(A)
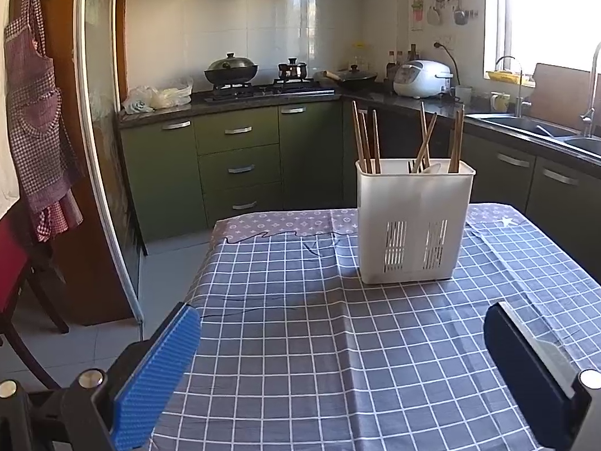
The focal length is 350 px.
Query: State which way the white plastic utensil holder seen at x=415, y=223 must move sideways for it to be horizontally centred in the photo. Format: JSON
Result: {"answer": "left"}
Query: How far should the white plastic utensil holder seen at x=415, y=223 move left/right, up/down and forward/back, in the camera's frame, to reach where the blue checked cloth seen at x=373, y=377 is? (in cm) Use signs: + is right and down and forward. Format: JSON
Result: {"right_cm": -6.0, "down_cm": 15.2, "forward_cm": -10.4}
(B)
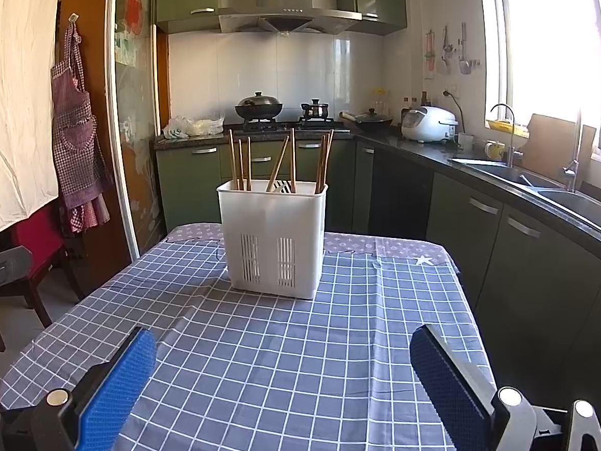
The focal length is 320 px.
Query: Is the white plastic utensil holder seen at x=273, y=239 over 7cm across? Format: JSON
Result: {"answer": true}
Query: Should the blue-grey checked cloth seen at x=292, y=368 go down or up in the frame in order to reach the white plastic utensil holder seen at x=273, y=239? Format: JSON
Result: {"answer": "up"}
